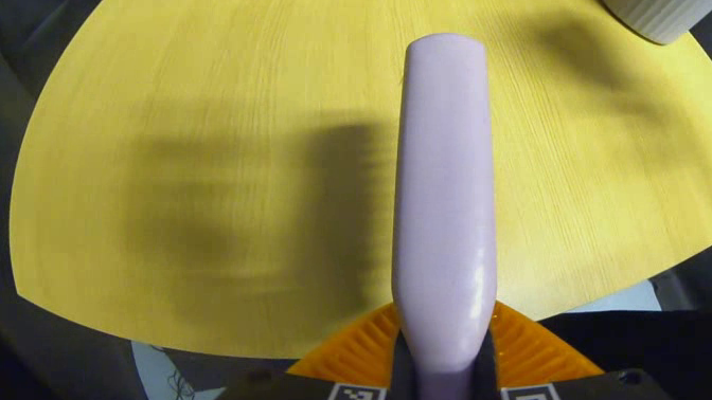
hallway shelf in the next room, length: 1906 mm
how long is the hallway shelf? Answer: 1906 mm
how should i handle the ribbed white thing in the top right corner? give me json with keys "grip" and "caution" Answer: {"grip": "hold it gently around the sides", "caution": "keep it level in case there's something inside"}
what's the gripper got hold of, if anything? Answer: it's holding a smooth, pale purple object that looks like a handle.
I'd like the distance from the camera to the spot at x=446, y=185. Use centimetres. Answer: The distance from the camera to the spot at x=446, y=185 comes out to 10.9 centimeters.
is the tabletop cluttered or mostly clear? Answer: it's mostly clear, with lots of bare surface showing.
